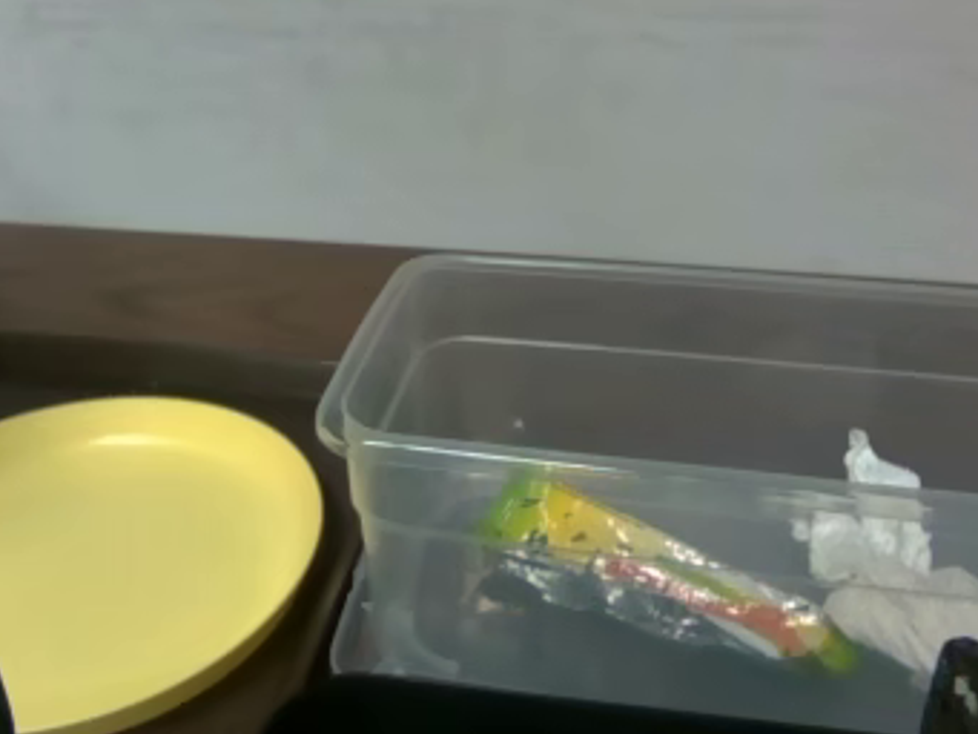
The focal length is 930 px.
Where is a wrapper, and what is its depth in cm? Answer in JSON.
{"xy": [586, 551], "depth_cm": 27.7}
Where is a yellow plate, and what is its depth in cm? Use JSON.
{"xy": [90, 540], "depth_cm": 36.5}
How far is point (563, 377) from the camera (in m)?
0.365
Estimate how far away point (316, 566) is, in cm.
34.9
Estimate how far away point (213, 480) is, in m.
0.394
